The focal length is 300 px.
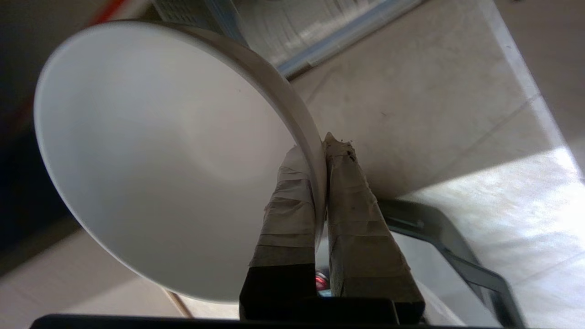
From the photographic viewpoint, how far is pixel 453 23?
1.675 ft

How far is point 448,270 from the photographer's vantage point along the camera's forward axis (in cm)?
48.0

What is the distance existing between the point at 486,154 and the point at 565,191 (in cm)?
16.0

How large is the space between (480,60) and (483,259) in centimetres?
45.0

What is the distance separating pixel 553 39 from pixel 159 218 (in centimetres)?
64.1

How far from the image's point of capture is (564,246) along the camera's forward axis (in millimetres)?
610

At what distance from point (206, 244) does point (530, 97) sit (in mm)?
623

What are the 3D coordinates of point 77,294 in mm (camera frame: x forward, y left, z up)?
(919, 681, -401)

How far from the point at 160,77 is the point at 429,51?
0.547 metres

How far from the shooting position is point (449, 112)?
0.578m

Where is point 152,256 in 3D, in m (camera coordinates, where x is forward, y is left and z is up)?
(0.146, 0.070, -0.044)

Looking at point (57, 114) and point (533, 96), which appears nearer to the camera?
point (57, 114)

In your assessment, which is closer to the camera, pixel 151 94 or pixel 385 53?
pixel 151 94

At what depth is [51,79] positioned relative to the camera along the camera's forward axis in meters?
0.101

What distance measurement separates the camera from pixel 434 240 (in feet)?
1.547

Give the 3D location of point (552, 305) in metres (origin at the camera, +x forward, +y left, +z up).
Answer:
(0.671, -0.594, -0.317)

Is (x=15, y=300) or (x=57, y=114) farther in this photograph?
(x=15, y=300)

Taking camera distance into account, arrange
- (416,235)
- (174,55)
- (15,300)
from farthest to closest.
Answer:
(15,300) → (416,235) → (174,55)

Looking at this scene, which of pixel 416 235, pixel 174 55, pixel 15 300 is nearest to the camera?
pixel 174 55

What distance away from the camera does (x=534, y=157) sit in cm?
56.1

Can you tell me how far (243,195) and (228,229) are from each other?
1.9 cm

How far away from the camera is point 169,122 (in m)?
0.142

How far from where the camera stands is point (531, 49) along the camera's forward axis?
49.4 centimetres
